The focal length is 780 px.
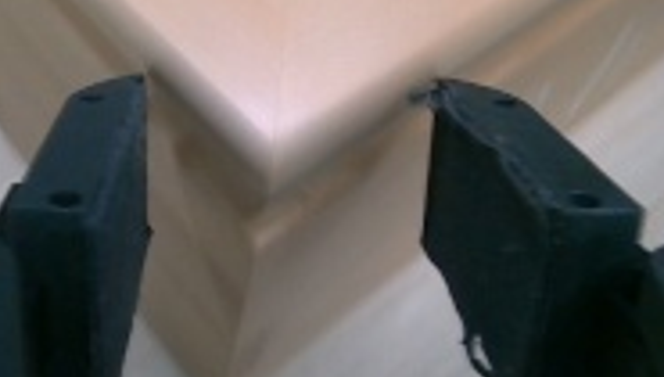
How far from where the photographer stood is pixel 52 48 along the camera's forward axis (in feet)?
0.40

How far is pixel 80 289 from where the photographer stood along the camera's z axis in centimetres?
7.4

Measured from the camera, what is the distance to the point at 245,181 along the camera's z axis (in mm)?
101

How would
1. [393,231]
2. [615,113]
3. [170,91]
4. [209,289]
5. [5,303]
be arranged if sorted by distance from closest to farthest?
[5,303] < [170,91] < [209,289] < [393,231] < [615,113]

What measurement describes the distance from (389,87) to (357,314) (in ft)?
0.30

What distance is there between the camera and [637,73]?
230 millimetres

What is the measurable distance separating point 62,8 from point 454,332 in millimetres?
115

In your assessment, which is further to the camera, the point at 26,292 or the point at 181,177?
the point at 181,177

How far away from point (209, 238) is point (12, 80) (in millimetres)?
72

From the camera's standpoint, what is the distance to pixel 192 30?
100 millimetres

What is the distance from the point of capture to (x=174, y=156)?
0.333 feet

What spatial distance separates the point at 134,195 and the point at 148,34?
0.02m

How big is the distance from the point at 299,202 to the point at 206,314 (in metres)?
0.04

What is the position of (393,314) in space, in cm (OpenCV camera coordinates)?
(1.3, 2.8, 18.3)

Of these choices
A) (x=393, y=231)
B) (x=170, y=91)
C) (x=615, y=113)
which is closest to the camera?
(x=170, y=91)

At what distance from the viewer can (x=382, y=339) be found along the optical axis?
0.18 metres

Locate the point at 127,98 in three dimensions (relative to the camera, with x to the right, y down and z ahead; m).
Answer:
(-0.025, -0.011, 0.093)

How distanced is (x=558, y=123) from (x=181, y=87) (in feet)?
0.41

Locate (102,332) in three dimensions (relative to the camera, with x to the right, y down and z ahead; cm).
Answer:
(-2.3, 1.4, 7.8)

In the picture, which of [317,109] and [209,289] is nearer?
[317,109]

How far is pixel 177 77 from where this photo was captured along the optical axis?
9.6 centimetres

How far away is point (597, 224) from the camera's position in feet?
0.22

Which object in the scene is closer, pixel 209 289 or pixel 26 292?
pixel 26 292
